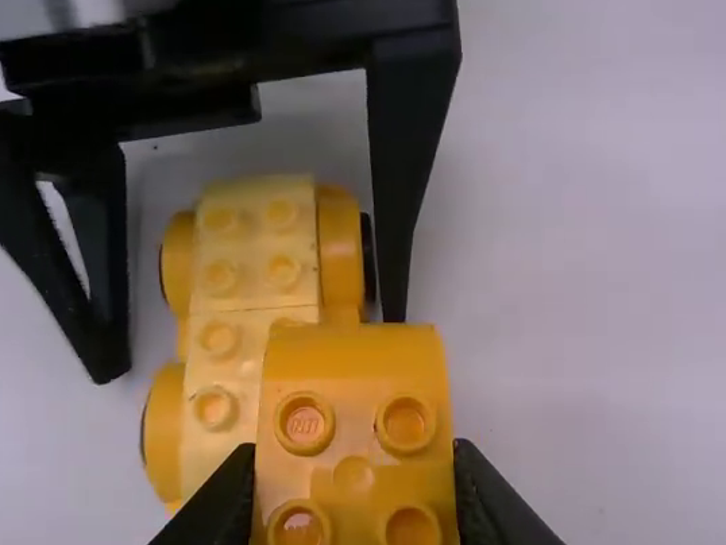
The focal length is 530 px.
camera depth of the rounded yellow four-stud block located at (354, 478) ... 8 centimeters.
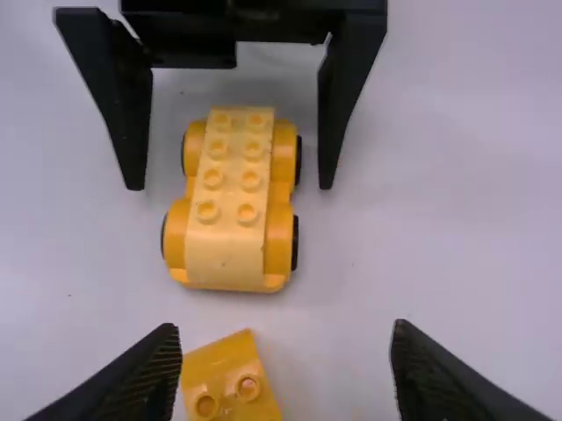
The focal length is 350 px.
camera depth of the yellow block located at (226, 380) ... 13 centimeters.
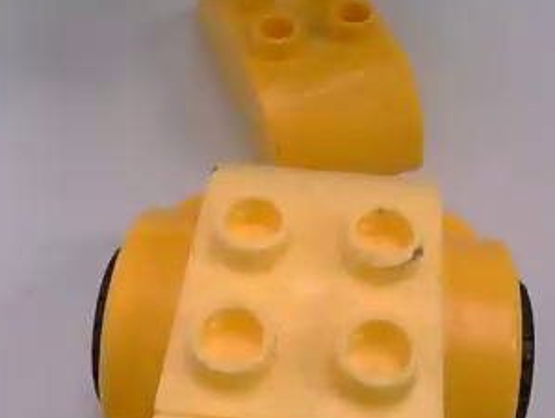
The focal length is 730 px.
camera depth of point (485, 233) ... 14 centimeters.
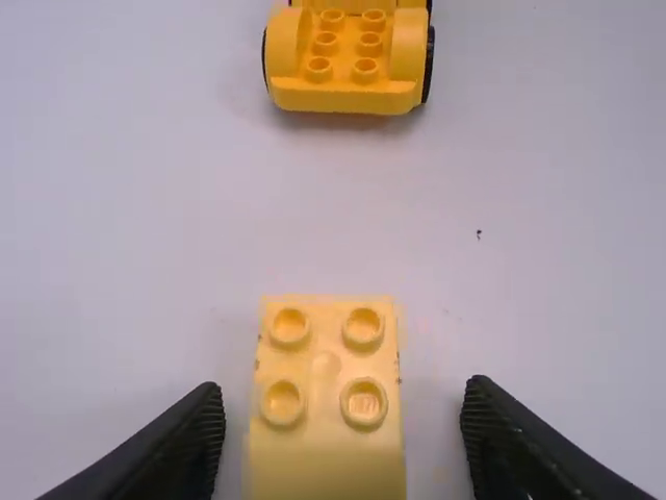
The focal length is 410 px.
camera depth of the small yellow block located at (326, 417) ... 8 centimeters.
